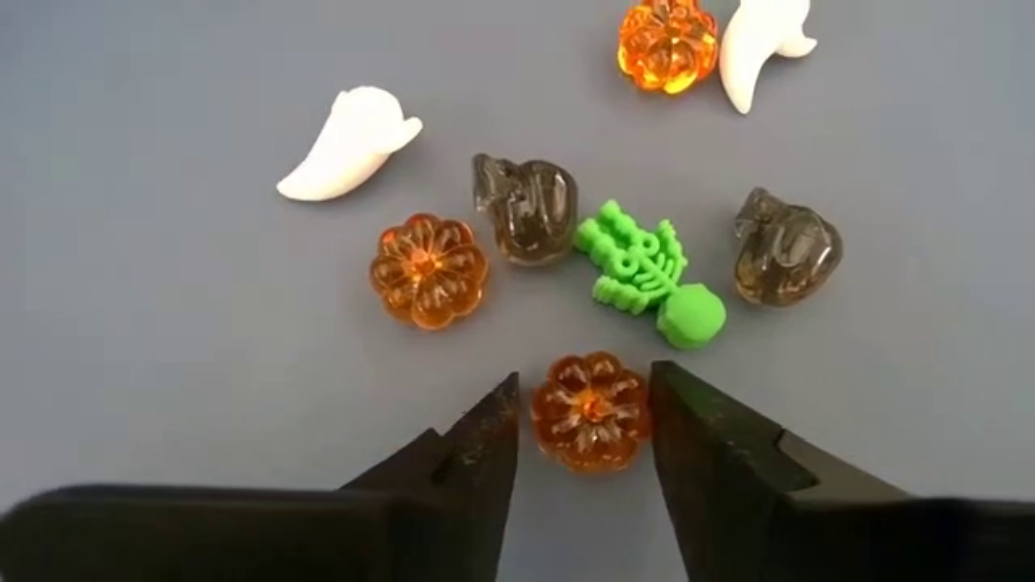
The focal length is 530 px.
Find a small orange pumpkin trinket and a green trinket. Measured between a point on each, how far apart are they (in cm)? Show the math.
Small orange pumpkin trinket: at (667, 33), depth ≈ 11.6 cm
Green trinket: at (641, 261), depth ≈ 10.2 cm
Difference across the image ≈ 5.2 cm
Depth difference = 11.6 - 10.2 = 1.4 cm
Distance = sqrt(difference across the image^2 + depth difference^2) = sqrt(5.2^2 + 1.4^2) = 5.4 cm
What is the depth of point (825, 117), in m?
0.124
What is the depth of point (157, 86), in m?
0.118
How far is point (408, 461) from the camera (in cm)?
6.6
